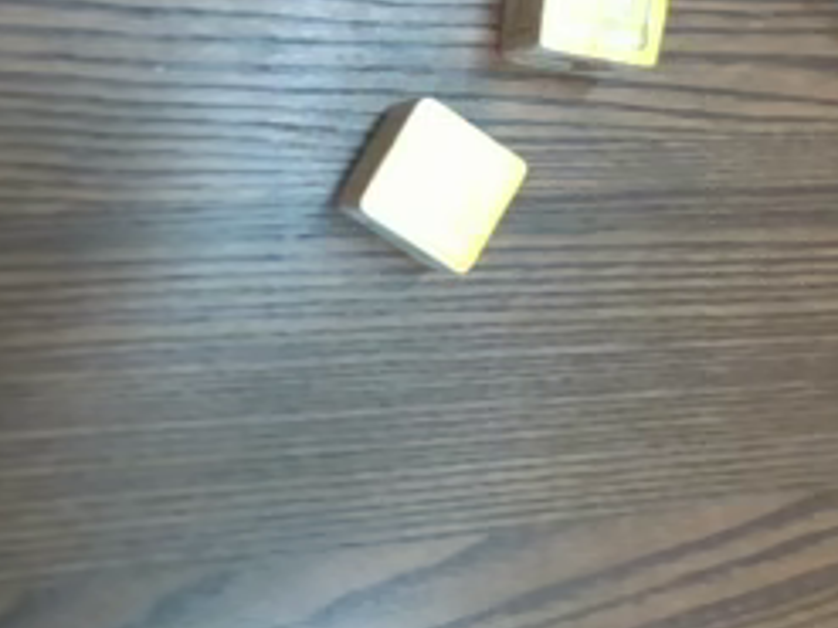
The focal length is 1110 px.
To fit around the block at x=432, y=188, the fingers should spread 3 centimeters.
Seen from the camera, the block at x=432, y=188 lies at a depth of 25 centimeters.
